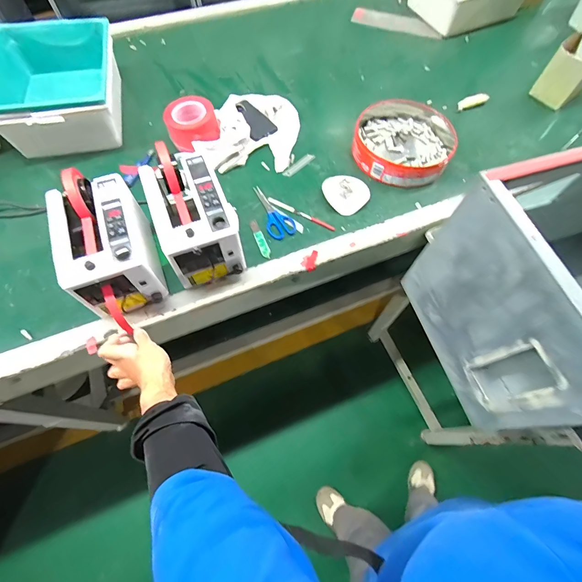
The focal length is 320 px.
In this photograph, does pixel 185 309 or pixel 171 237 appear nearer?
pixel 171 237

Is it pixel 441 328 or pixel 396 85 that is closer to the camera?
pixel 441 328

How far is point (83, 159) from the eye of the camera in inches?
31.20

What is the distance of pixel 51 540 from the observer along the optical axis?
1189mm

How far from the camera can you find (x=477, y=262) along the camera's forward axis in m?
0.436

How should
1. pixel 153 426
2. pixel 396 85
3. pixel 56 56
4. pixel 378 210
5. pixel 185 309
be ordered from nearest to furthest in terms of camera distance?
pixel 153 426
pixel 185 309
pixel 378 210
pixel 56 56
pixel 396 85

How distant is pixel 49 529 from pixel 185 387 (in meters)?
0.749

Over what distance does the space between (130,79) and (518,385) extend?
3.804 feet

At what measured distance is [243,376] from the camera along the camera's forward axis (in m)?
1.272

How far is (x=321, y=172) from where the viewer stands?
30.63 inches

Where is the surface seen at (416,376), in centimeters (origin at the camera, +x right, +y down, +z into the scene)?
(45.4, 30.8, 115.5)

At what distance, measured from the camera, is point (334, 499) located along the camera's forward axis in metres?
1.113

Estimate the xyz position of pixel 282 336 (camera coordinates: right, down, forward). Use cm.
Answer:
(-3.3, 18.3, 129.8)

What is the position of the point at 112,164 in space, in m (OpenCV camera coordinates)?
(-0.429, -0.305, 0.767)

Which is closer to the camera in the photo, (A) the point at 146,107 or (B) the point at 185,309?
(B) the point at 185,309

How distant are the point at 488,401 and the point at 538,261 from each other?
0.264 metres

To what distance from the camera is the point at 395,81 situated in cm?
106.2

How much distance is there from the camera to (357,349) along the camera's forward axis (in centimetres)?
130.1

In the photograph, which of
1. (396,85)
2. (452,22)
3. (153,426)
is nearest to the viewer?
(153,426)

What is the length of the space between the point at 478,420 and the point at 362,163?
0.589 meters

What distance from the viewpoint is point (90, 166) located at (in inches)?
30.16

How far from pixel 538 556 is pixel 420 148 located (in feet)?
2.650

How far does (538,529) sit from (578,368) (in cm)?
17.2
